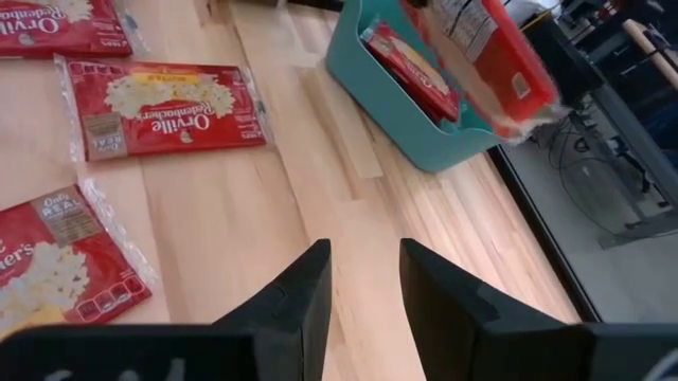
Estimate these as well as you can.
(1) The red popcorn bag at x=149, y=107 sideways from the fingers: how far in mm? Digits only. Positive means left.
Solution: 184
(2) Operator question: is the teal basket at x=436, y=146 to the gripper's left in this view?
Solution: no
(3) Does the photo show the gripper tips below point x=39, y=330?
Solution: no
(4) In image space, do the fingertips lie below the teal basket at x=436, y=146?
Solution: yes
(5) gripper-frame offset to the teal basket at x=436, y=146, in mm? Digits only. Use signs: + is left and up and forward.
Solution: -116, -41, 328
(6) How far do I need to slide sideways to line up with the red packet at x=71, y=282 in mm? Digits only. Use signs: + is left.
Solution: 192
